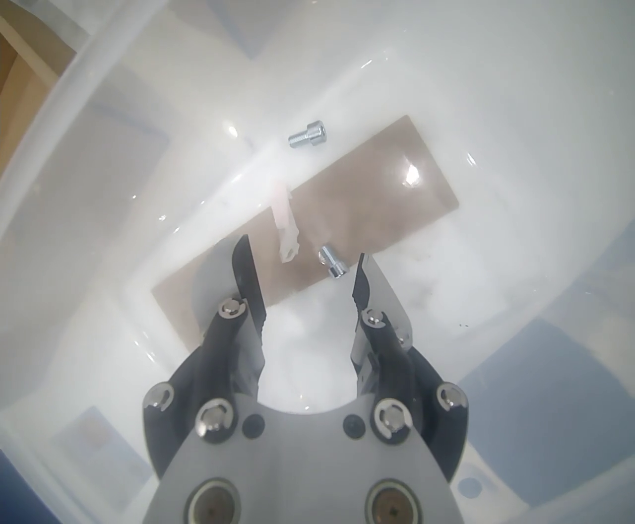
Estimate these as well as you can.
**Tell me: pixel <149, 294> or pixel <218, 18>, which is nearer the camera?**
pixel <218, 18>

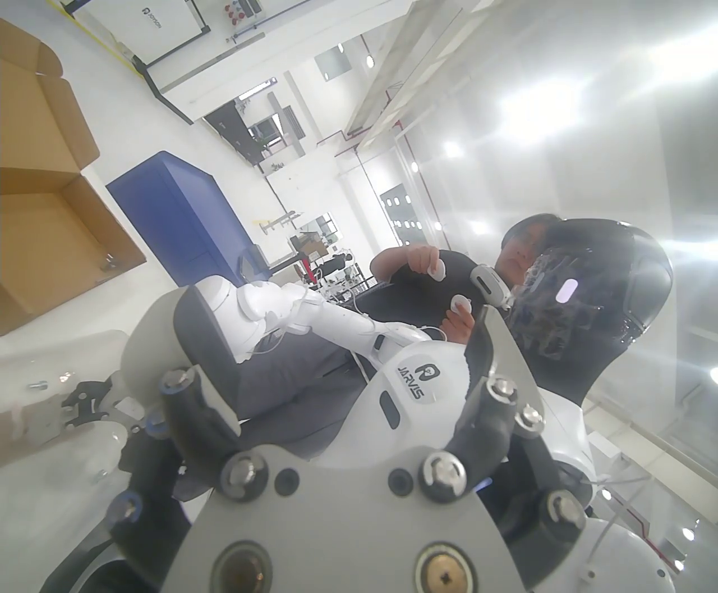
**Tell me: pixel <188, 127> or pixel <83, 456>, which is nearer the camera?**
pixel <83, 456>

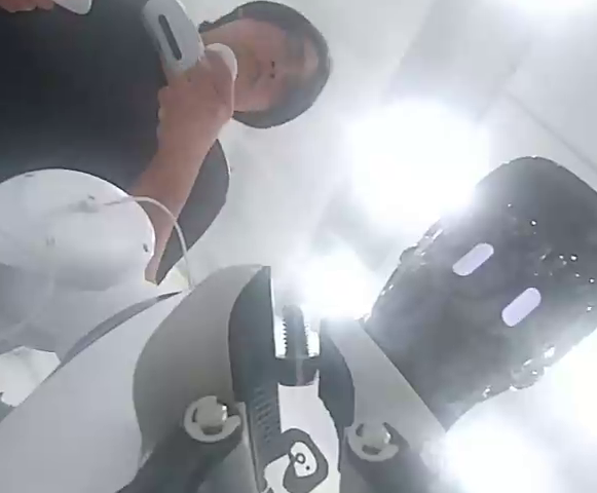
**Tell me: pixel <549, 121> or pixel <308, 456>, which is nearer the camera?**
pixel <308, 456>

